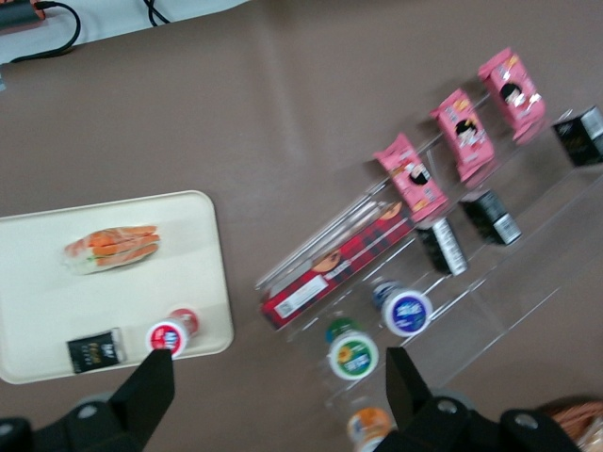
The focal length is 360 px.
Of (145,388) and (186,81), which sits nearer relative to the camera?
(145,388)

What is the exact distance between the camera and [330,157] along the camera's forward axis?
1.949ft

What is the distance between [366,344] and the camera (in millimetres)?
432

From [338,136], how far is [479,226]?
25.6cm

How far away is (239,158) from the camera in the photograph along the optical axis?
589mm

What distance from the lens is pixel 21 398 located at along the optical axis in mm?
587

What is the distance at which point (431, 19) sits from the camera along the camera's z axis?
594mm

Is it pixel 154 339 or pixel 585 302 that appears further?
pixel 585 302

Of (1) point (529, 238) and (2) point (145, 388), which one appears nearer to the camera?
(2) point (145, 388)

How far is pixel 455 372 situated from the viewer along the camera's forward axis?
1.996 feet

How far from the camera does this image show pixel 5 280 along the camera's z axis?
57.9 cm

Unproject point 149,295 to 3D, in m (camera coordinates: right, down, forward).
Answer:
(-0.254, 0.112, 0.588)

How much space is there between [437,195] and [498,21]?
0.328m

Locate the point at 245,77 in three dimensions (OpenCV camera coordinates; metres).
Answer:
(-0.097, -0.241, 0.586)

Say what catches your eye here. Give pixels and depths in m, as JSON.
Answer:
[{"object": "tray", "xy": [38, 293], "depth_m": 0.581}]

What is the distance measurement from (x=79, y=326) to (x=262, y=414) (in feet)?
1.091

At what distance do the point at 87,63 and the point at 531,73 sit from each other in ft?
2.391

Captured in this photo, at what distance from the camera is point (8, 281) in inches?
22.79
